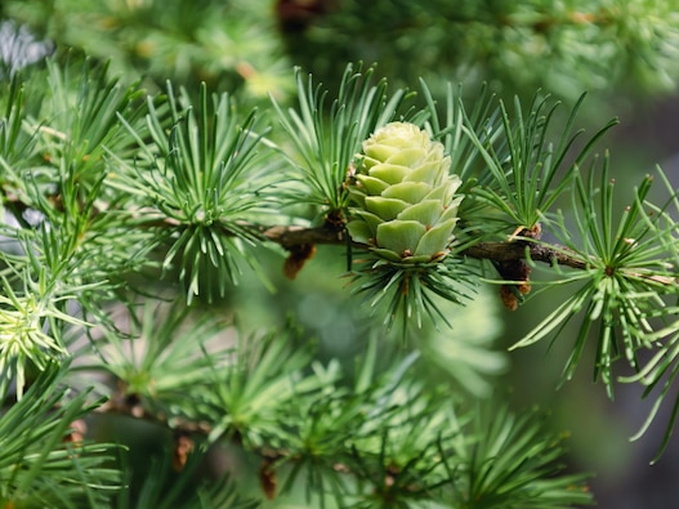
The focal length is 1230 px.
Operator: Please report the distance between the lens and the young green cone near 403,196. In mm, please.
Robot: Roughly 236 millimeters.
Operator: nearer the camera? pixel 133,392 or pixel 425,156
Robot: Pixel 425,156.
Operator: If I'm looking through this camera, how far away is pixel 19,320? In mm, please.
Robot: Roughly 236 millimeters.
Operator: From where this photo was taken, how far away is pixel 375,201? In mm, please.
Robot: Roughly 235 millimeters.
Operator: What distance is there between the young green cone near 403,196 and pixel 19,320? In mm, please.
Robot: Roughly 77 millimeters.
